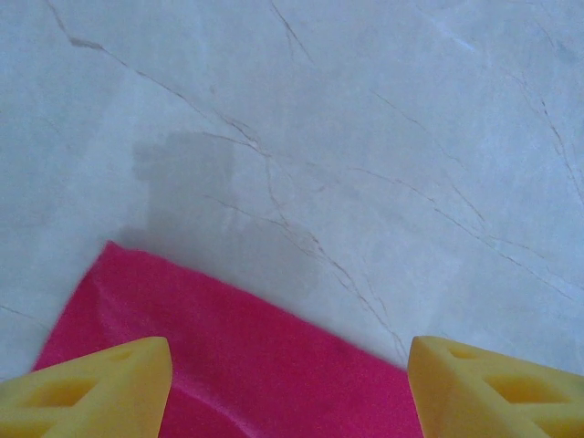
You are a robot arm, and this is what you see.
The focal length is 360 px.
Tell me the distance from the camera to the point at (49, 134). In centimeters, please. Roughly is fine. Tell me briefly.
Maybe 11 cm.
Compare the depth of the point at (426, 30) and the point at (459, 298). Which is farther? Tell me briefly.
The point at (459, 298) is farther.
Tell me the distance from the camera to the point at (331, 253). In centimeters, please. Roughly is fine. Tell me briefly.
14 cm from the camera.
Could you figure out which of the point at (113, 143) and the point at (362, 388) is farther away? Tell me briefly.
Probably the point at (362, 388).
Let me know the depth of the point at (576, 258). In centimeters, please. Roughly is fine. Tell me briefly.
Around 17 cm.
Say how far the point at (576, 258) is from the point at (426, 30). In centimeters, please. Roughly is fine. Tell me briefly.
That's roughly 13 cm.
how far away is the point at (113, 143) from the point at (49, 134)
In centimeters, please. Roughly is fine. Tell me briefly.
roughly 2 cm
